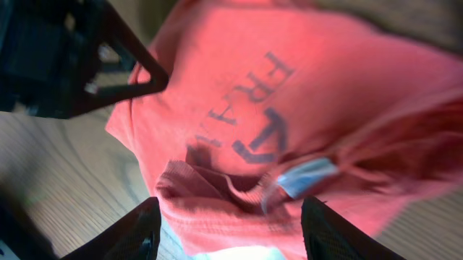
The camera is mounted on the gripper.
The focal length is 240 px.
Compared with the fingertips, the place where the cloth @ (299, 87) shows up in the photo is higher.
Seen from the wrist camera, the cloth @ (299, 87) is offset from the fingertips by 5 cm to the right.
